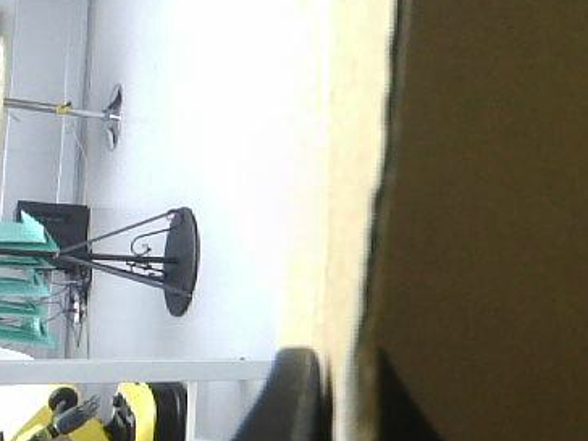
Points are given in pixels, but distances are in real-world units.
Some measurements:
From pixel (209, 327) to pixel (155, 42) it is 1.77 m.
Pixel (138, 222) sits 4.05 m from the camera.
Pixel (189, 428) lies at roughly 2.87 m from the camera.
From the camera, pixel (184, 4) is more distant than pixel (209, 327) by 0.74 m.
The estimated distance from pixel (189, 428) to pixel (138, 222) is 1.45 m.
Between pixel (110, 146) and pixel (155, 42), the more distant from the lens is pixel (110, 146).
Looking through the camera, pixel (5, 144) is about 5.03 m away.
